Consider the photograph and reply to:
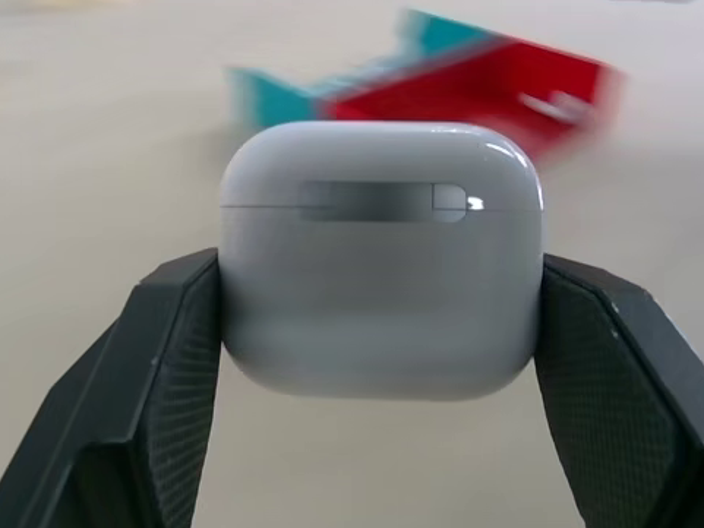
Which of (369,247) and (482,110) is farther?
(482,110)

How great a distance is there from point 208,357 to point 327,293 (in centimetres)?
2.0

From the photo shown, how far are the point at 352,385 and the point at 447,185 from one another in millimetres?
34

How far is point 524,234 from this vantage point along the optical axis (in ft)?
0.29

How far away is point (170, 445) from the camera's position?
6.7 centimetres

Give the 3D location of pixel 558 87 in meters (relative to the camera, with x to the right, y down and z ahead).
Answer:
(0.130, -0.112, 0.360)

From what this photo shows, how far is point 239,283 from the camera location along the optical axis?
9.1 centimetres

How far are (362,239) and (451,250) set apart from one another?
13mm

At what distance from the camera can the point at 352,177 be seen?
0.286ft

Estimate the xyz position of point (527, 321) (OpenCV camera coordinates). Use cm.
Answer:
(2.7, 0.9, 9.0)

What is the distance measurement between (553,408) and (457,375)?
0.051 ft

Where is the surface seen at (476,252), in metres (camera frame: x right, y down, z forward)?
(0.018, -0.002, 0.087)

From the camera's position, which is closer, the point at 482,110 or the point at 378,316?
the point at 378,316

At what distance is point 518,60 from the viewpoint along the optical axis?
1.218 feet

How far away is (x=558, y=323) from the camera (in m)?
0.09

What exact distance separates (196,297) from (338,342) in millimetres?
23

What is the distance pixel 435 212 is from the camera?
8.6 centimetres

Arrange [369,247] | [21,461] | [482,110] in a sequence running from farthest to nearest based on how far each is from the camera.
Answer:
[482,110]
[369,247]
[21,461]

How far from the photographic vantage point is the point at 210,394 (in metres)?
0.09

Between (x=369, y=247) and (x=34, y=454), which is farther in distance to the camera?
(x=369, y=247)

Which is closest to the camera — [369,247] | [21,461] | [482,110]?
[21,461]

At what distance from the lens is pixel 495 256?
87 millimetres
